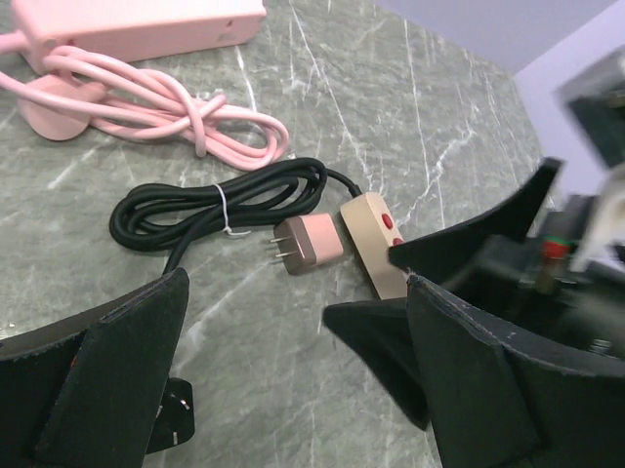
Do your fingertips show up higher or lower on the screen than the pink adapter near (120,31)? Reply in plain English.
In the frame, the fingertips appear lower than the pink adapter near (120,31).
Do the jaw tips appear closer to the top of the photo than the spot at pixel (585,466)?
Yes.
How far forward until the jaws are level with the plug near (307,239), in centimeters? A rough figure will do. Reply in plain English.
The remaining forward travel before the fingers are even with the plug near (307,239) is 11 centimeters.
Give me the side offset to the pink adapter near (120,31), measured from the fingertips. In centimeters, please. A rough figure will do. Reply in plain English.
The side offset from the fingertips to the pink adapter near (120,31) works out to 13 centimeters to the left.
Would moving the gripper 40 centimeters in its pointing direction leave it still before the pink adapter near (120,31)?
no
